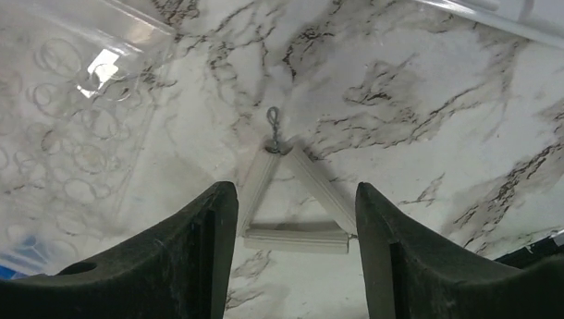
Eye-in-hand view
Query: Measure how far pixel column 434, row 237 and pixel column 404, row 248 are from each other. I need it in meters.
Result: 0.012m
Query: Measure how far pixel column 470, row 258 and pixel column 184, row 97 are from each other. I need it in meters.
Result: 0.145m
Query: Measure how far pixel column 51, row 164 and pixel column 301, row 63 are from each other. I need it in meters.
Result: 0.140m
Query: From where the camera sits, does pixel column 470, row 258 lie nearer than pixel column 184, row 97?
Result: yes
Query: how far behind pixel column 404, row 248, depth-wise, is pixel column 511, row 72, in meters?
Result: 0.081m
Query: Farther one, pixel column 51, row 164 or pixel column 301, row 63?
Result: pixel column 51, row 164
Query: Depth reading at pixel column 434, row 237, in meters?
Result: 0.092m
